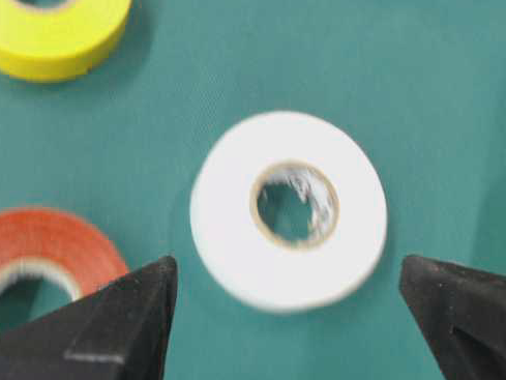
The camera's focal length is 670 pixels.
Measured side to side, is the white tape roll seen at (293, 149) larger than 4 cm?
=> Yes.
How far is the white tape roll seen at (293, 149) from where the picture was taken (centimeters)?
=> Approx. 26.8 cm.
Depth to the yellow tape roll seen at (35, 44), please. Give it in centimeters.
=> Approx. 26.3 cm.
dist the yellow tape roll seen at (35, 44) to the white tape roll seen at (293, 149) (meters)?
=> Approx. 0.110 m.
